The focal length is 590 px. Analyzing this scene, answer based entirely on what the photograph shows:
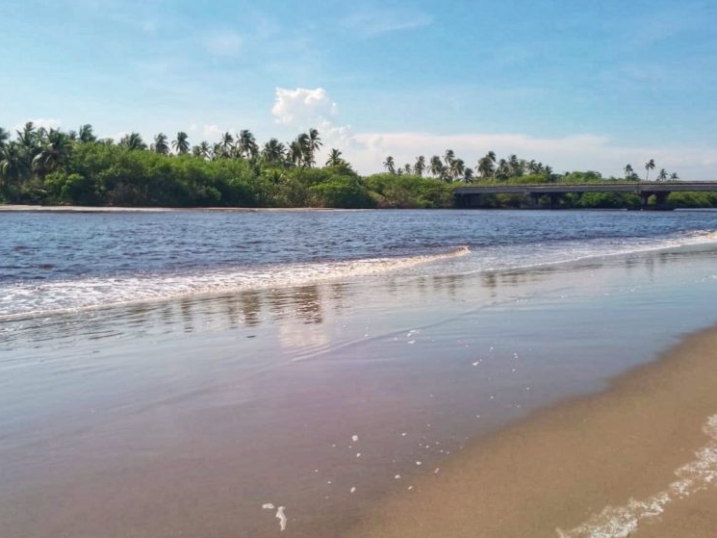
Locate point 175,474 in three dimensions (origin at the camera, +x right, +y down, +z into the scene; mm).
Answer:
(-1175, 1318, 3774)

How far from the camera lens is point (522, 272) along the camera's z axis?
646 inches

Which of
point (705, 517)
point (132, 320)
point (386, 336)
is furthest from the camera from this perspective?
point (132, 320)

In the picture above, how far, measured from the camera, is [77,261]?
1928 cm

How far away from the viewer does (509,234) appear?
4099 cm

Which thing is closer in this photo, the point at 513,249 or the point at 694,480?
the point at 694,480

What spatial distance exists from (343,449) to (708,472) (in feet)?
7.51

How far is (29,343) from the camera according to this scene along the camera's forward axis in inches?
307

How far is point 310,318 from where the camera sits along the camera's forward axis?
9463mm

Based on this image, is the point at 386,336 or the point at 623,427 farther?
the point at 386,336

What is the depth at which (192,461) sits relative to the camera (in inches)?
157

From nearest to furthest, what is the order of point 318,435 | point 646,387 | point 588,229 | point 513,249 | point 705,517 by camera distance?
point 705,517 < point 318,435 < point 646,387 < point 513,249 < point 588,229

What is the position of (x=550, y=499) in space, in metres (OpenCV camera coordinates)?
(1.07, 1.30, 3.45)

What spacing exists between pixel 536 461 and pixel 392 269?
46.5 feet

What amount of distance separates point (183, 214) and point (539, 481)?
7672cm

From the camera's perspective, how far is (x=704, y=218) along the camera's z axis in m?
78.6

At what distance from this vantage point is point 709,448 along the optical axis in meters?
4.17

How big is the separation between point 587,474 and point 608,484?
15 centimetres

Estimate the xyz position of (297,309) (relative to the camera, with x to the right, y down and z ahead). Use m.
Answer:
(-1.08, 0.71, 10.39)

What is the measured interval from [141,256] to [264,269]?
5.74 metres

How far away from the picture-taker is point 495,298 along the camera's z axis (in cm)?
1131

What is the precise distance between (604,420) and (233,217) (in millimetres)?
66375

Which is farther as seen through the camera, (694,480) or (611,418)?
(611,418)
